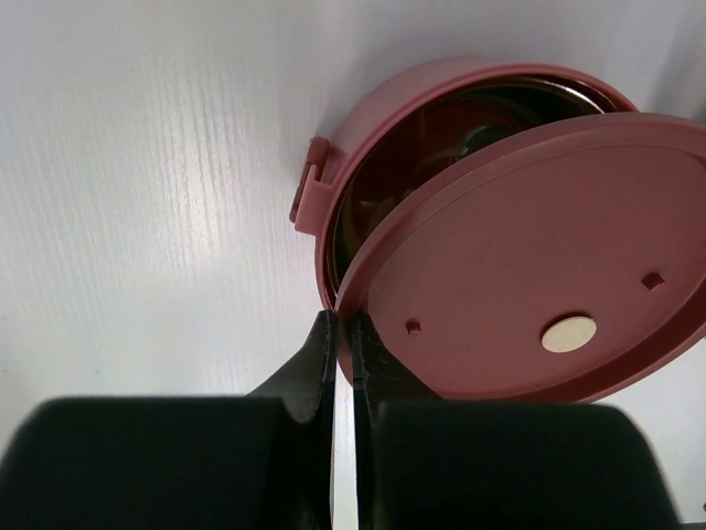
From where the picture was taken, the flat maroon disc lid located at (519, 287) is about 148 mm away.
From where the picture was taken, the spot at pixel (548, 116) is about 173 mm away.
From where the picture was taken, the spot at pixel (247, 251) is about 232 mm away.
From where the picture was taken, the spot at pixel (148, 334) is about 250 mm away.
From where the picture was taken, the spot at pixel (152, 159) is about 205 mm away.
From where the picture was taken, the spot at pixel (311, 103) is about 200 mm away.
